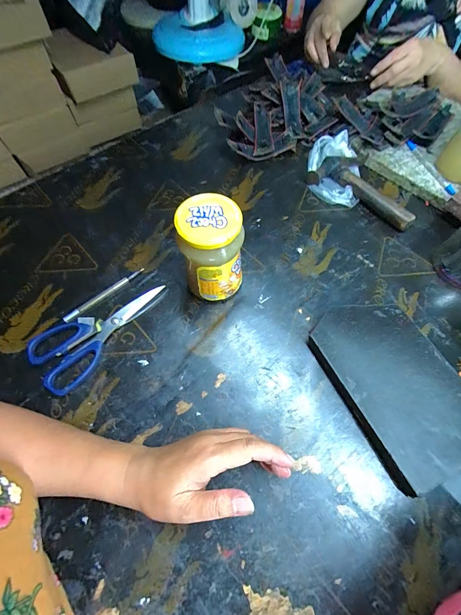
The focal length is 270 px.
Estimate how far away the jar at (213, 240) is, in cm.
35.1
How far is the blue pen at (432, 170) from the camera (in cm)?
48.4
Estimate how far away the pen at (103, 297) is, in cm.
40.2
